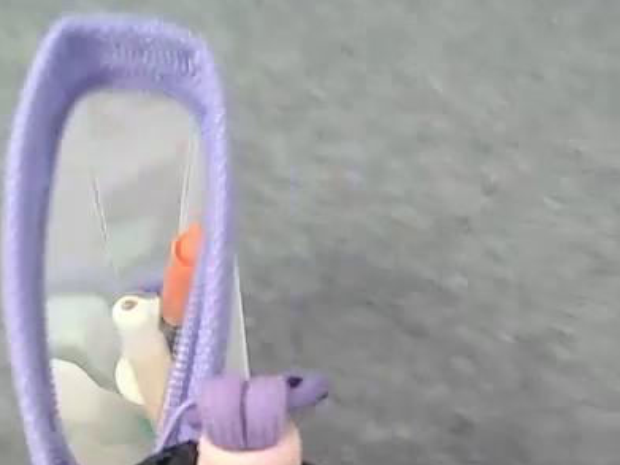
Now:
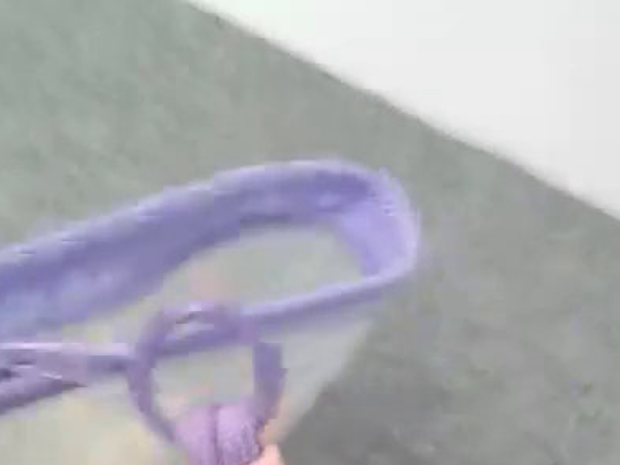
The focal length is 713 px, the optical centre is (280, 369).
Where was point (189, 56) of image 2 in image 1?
out of view
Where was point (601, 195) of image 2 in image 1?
out of view
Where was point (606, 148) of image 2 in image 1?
out of view
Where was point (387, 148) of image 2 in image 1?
out of view
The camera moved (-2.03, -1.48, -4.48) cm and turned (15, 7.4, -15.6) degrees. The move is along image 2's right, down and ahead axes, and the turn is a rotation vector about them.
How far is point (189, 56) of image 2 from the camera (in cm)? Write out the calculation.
Same point in image 1: out of view, so can't triangulate
Depth ≈ 44.1 cm
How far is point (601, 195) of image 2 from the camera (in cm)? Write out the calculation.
Same point in image 1: out of view, so can't triangulate
Depth ≈ 50.4 cm
